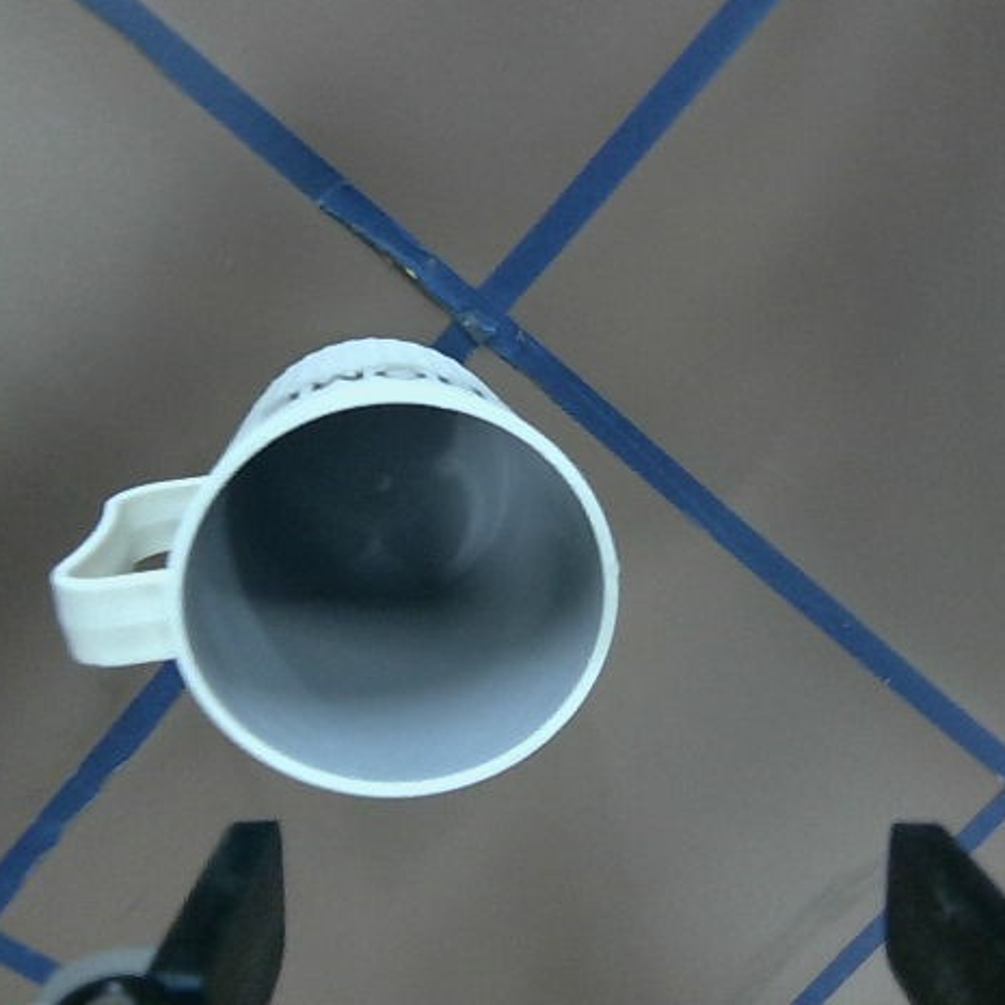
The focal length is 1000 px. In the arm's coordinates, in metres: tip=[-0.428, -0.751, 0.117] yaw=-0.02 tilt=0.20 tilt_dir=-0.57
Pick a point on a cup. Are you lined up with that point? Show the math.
Cup: pixel (379, 599)
Going straight down, the gripper lands at: (524, 728)
Error right in the picture ≈ -0.025 m
Error up in the picture ≈ 0.001 m
Picture right, in the arm's axes = (cos(yaw), sin(yaw)) = (cos(-0.02), sin(-0.02)) = (1.000, -0.020)
Picture up, in the arm's axes = (-sin(yaw), cos(yaw)) = (0.020, 1.000)
Move = error right × picture right + error up × picture up = -0.025 × (1.000, -0.020) + 0.001 × (0.020, 1.000) = (-0.025, 0.002) m
Target = tip + move = (-0.428, -0.751) + (-0.025, 0.002) = (-0.453, -0.749) m
Length of the move = √((-0.025)² + 0.002²) = 0.025 m
Lined up (within 0.02 m)? 0.025 ≥ 0.02, so no
